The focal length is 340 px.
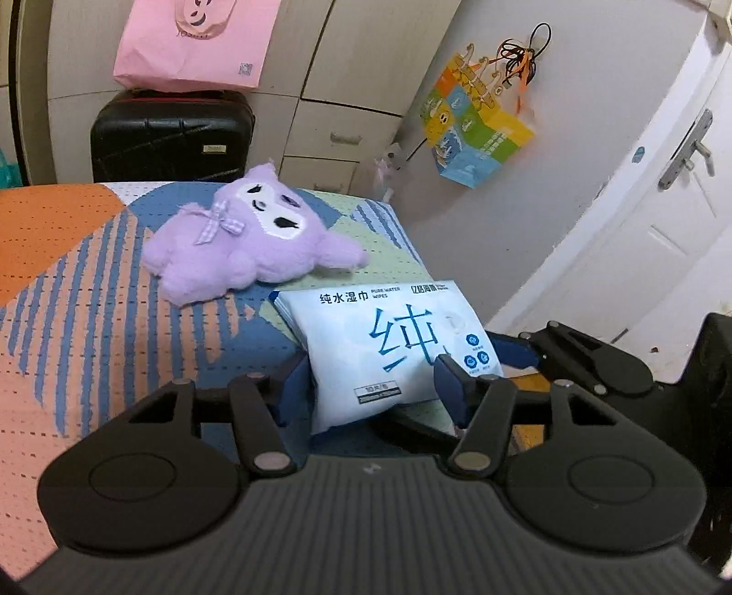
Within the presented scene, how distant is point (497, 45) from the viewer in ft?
2.103

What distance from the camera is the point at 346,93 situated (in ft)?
2.748

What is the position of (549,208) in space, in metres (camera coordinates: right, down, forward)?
(0.339, -0.138, 0.569)

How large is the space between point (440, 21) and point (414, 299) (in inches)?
36.49

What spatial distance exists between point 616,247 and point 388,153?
2.314 feet

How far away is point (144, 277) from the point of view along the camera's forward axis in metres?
0.157

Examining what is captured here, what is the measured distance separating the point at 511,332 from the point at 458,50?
0.774 meters

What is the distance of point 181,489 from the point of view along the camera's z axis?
0.153 ft

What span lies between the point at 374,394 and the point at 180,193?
0.186 m

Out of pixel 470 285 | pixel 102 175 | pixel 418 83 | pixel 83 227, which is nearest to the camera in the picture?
pixel 83 227

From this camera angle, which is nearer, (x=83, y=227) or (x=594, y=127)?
(x=83, y=227)

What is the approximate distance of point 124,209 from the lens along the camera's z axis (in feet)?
0.586

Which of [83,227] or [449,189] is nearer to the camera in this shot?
[83,227]

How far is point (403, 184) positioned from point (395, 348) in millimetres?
912

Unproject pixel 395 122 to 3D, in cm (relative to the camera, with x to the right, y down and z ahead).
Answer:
(8.0, -49.6, 97.9)

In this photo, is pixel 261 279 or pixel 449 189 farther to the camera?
pixel 449 189

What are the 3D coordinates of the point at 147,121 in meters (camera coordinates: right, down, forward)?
(-0.419, -0.301, 0.488)

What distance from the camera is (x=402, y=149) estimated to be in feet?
3.310

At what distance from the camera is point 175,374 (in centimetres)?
13.3

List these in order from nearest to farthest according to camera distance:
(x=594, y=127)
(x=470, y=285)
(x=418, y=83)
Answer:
(x=594, y=127), (x=470, y=285), (x=418, y=83)

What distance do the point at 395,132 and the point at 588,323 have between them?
2.838 feet

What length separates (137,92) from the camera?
0.513m

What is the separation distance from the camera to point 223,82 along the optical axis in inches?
21.25
